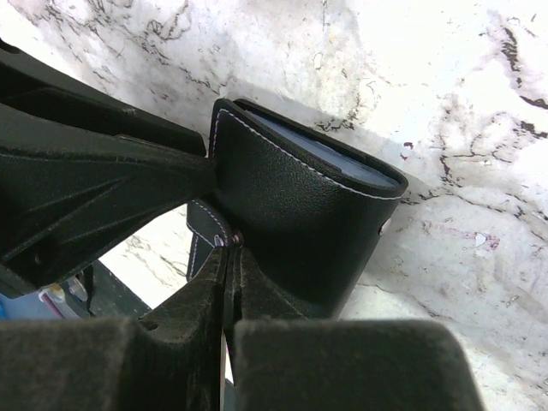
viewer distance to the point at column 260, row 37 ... 13.0 cm.
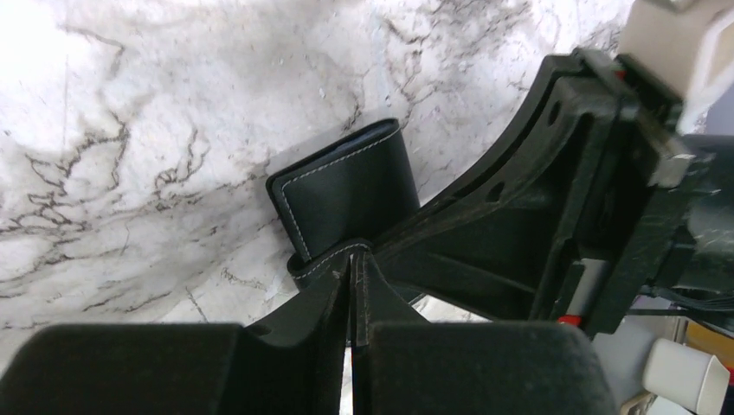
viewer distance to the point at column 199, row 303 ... 16.7 cm.
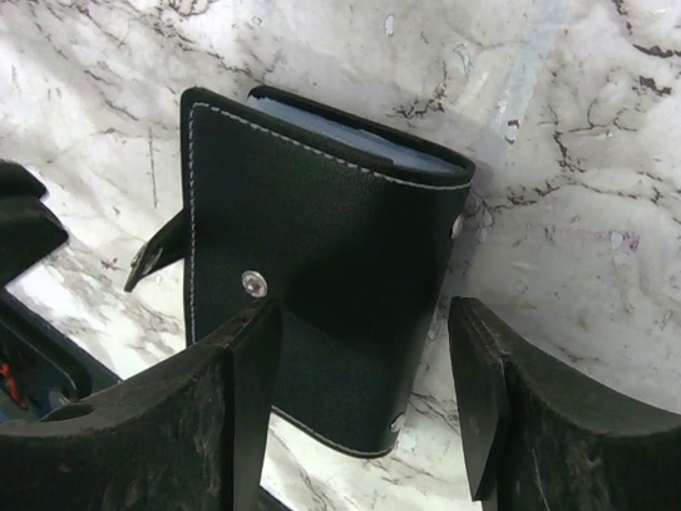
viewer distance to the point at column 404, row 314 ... 14.4 cm.
